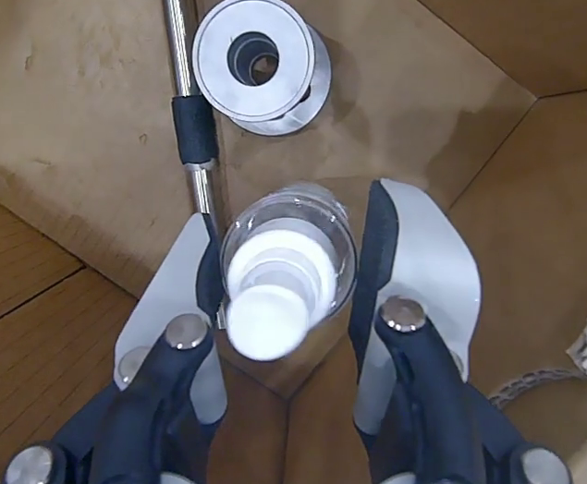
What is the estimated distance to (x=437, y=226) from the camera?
0.104 m

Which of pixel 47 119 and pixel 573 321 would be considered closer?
pixel 573 321

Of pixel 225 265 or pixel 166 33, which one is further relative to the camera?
pixel 166 33

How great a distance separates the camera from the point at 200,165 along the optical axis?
9.24 inches

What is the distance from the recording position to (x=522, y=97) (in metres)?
0.226

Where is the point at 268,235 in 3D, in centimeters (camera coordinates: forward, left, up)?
(11.3, 0.7, 0.1)

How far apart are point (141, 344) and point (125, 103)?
182 millimetres

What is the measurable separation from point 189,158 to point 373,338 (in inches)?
6.71

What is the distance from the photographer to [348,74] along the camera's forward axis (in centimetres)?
22.9

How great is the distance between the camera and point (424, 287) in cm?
9.5

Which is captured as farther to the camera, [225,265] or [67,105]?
[67,105]

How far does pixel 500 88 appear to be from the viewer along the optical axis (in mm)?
225

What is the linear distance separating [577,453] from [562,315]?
0.040m

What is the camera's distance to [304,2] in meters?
0.218

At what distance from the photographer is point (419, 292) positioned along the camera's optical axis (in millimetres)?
94

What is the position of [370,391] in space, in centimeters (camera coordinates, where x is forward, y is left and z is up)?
(9.2, -1.5, -3.0)

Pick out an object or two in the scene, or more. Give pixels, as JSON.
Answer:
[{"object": "clear white-capped bottle", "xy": [284, 274]}]
